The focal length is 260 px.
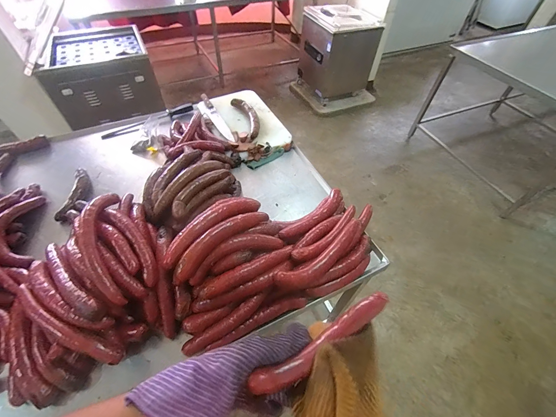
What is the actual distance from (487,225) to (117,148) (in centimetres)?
234.7

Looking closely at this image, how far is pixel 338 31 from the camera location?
2.212 metres

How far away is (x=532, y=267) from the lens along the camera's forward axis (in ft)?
5.449

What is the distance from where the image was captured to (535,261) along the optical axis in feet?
5.500

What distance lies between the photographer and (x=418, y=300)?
5.068 ft

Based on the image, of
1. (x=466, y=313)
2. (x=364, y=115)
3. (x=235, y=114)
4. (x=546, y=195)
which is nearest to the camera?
(x=235, y=114)

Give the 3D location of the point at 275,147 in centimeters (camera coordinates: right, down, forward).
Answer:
(-0.9, -25.2, 108.5)

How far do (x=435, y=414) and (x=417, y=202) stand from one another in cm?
127.9

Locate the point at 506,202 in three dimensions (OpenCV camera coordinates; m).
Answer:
(1.693, -0.043, 1.943)

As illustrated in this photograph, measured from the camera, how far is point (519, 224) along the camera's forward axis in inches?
71.63

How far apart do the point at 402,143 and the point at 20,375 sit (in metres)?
2.693

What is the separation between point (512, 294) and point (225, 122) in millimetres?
1906

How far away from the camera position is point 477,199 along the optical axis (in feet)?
6.633

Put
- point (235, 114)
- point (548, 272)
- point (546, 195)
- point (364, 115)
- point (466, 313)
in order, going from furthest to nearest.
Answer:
1. point (364, 115)
2. point (546, 195)
3. point (548, 272)
4. point (466, 313)
5. point (235, 114)

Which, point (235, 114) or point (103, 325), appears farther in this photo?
point (235, 114)

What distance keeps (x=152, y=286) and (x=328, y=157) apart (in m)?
1.944

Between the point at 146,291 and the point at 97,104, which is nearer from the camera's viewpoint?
the point at 146,291

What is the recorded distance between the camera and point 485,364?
1353mm

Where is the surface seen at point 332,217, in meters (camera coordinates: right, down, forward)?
(0.175, 0.030, 0.837)

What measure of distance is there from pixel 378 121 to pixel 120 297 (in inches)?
105.36

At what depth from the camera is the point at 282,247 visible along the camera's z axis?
722 millimetres

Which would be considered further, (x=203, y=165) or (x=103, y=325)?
(x=203, y=165)

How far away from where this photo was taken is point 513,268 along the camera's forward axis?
1683mm
